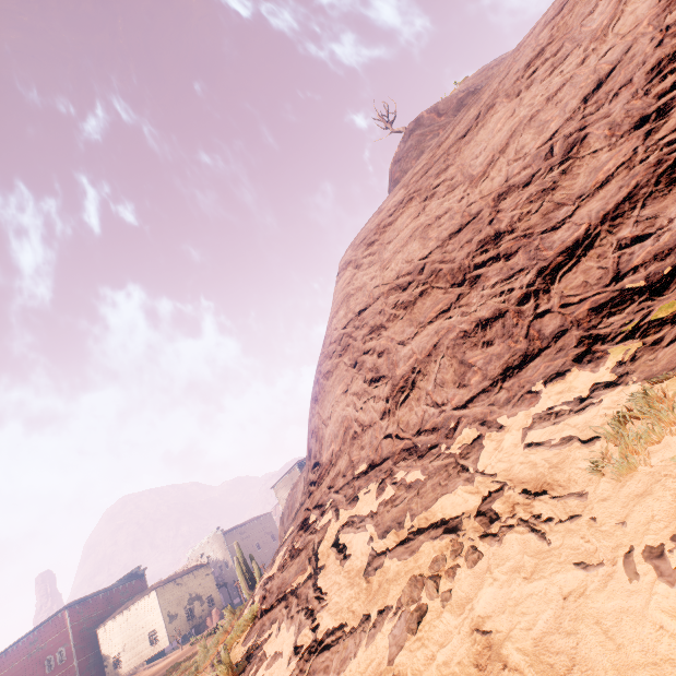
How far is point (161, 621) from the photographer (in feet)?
138

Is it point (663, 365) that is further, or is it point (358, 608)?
point (358, 608)

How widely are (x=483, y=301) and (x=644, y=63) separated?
3960 millimetres

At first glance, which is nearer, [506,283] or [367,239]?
[506,283]

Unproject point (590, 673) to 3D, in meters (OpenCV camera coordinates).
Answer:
(0.93, 1.24, 1.29)

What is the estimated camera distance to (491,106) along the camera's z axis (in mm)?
9090

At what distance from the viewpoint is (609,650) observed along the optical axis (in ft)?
4.19

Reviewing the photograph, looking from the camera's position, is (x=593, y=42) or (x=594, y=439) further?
(x=593, y=42)

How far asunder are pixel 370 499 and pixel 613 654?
3.73 m

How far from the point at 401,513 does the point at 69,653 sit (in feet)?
207

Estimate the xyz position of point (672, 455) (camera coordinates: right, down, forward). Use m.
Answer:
(1.64, 0.58, 1.71)

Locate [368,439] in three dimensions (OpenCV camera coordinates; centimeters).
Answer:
(57, 185, 636)

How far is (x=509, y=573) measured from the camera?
1980mm

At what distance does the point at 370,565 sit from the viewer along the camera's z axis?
346 centimetres

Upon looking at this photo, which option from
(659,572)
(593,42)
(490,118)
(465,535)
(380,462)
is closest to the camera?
(659,572)

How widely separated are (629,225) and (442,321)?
2.80 metres

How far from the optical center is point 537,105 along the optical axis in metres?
7.09

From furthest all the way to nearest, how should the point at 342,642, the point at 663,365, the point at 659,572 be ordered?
the point at 342,642, the point at 663,365, the point at 659,572

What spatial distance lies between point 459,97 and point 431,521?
2654cm

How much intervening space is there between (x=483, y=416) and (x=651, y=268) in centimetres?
209

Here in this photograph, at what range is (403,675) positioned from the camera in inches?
80.3

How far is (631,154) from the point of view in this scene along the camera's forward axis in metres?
4.31

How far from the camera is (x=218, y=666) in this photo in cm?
402
